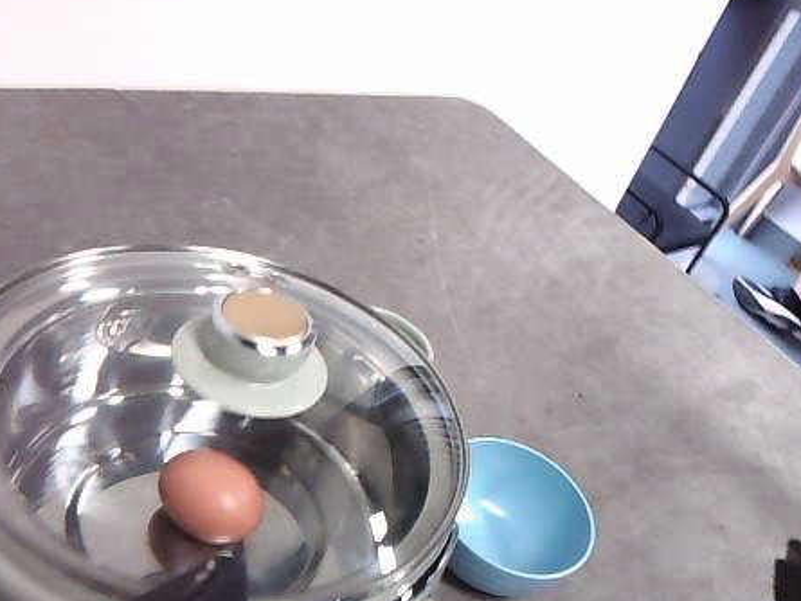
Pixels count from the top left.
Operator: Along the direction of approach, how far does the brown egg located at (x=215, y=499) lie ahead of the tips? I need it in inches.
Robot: Around 10.1 in.
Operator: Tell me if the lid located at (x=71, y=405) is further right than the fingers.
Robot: Nope.
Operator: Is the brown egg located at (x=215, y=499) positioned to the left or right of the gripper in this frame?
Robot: Left.
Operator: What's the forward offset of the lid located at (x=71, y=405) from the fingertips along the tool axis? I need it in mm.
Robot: Around 271 mm.
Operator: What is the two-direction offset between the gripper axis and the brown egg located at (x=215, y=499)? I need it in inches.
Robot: 6.0 in left, 4.7 in down.
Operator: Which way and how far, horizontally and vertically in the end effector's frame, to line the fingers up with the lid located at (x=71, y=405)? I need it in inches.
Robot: 8.7 in left, 2.8 in down.
